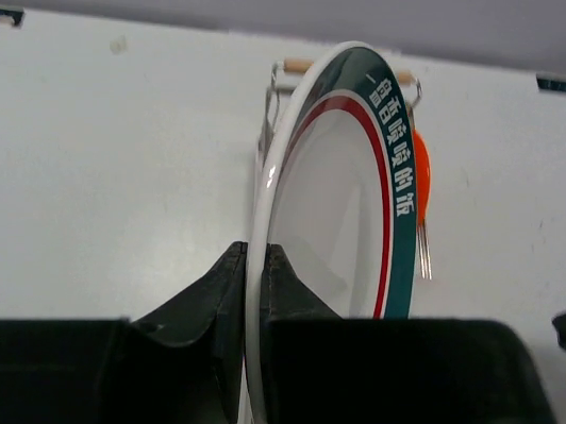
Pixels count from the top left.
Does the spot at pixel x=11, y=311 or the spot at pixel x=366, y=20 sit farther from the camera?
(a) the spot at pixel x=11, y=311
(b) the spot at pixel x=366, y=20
(b) the spot at pixel x=366, y=20
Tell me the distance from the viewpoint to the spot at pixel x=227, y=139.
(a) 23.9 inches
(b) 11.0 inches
(a) 23.9 inches
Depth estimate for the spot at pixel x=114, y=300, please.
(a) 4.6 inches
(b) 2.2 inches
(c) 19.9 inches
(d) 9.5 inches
(c) 19.9 inches
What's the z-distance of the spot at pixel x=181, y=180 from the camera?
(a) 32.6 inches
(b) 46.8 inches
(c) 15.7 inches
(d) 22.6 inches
(d) 22.6 inches
